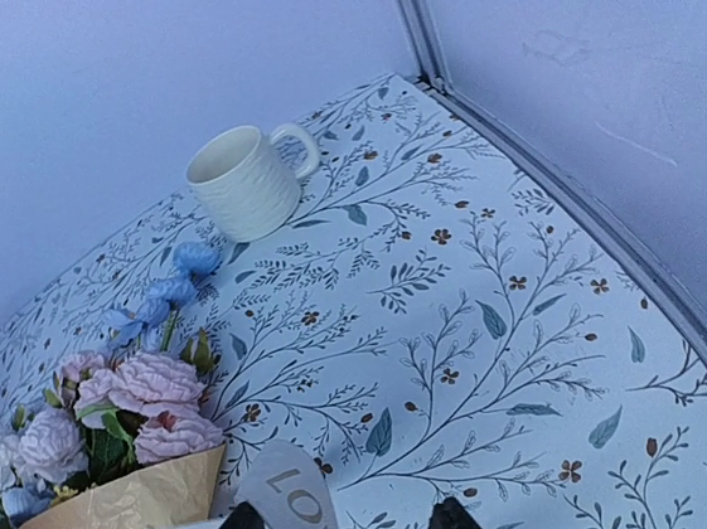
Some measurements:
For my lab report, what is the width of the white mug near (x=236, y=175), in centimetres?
12.7
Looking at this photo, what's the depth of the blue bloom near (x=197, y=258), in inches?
15.8
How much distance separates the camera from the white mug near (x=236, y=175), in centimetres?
37.2
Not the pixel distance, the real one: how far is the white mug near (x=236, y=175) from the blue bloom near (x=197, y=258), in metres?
0.091
